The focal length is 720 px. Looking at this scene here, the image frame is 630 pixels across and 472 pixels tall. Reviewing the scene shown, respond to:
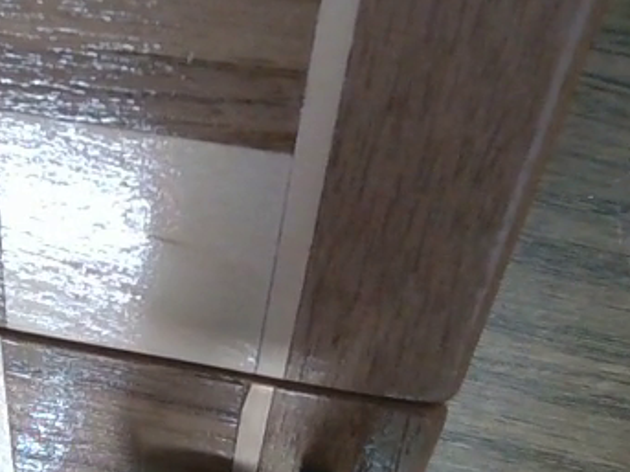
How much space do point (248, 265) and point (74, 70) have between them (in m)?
0.027

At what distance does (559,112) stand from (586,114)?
1.13 inches

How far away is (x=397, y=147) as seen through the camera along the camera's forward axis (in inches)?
2.75

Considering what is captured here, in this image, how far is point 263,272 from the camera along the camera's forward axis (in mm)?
77

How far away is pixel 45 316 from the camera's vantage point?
3.21 inches

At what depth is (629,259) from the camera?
10.5 cm

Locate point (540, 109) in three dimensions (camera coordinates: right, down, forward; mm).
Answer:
(20, -11, 68)

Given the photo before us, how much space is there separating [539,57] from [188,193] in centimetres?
3.4

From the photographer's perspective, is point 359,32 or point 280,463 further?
point 280,463

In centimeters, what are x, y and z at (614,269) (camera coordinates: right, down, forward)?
(4.1, 0.5, 10.6)

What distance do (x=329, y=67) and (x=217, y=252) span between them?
0.075 feet

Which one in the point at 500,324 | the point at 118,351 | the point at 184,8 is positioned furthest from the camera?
the point at 500,324

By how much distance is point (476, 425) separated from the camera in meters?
0.122

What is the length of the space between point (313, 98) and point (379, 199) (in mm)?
12

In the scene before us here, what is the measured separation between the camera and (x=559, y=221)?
0.102 m

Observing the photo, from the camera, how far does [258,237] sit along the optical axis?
0.075m

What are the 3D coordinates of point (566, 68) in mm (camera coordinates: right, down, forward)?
(21, -14, 66)

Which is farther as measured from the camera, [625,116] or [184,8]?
[625,116]

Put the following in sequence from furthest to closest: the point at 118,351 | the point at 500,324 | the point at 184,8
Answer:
the point at 500,324 → the point at 118,351 → the point at 184,8

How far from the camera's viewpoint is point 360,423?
0.289 feet

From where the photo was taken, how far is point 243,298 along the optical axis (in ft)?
0.260

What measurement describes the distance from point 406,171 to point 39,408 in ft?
0.186

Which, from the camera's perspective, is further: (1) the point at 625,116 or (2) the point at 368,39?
(1) the point at 625,116
